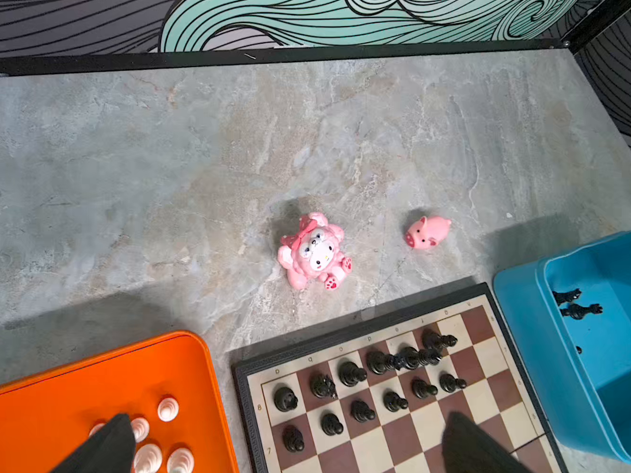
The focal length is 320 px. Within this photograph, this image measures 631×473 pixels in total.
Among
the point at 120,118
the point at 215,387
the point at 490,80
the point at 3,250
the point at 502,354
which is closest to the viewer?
the point at 215,387

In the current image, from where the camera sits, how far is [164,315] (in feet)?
0.885

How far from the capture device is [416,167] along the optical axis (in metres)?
0.418

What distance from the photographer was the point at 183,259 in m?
0.291

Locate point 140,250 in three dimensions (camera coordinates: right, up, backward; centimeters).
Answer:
(-16.1, -1.3, -28.1)

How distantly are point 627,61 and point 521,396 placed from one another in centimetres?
61.8

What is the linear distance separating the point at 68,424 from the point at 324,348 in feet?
0.679

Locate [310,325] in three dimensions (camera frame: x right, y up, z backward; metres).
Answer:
(-0.006, -0.080, -0.309)

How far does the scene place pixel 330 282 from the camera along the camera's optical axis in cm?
30.1

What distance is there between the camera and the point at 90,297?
0.256 metres

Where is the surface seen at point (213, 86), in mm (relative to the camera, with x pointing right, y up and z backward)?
(-119, 161, -362)

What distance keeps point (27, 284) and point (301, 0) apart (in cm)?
40.8

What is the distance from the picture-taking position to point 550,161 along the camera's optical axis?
1.651 feet

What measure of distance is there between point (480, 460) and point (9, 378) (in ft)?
1.019

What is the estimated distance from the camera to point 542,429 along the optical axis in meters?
0.333

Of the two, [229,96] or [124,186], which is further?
[229,96]

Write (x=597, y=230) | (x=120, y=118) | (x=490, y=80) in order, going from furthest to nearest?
(x=490, y=80) → (x=597, y=230) → (x=120, y=118)

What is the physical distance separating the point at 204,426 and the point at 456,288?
11.53 inches

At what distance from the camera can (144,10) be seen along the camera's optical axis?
33.3 cm

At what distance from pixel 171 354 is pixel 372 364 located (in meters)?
0.176

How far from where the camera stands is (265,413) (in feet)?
0.843

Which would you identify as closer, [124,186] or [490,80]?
[124,186]
